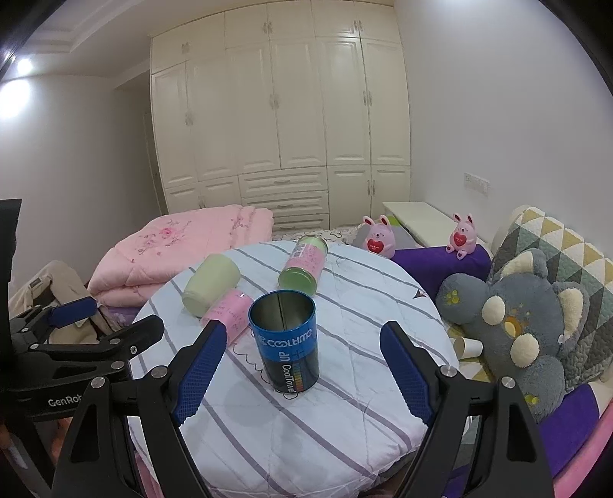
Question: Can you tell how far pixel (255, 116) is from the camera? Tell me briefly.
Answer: Measured from the camera, pixel (255, 116) is 1.72 metres away.

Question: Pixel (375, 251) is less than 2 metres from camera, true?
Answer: yes

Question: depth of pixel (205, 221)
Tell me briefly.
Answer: The distance from the camera to pixel (205, 221) is 1.38 metres.

